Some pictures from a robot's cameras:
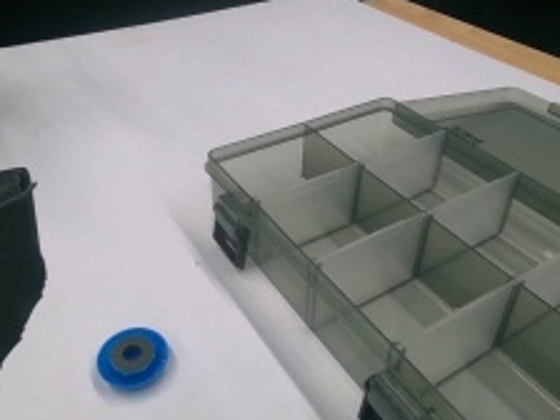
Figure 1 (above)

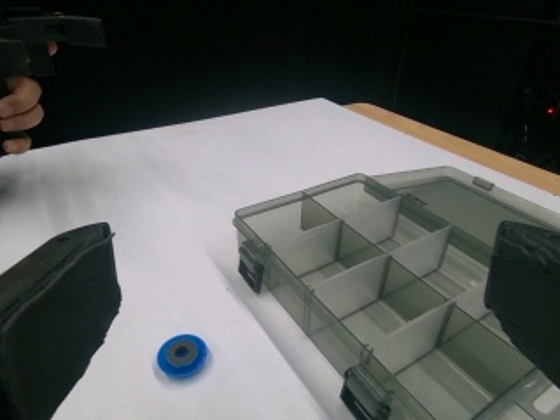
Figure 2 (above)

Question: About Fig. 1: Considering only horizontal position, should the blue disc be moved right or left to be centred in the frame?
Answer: Right

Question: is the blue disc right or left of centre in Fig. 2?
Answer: Left

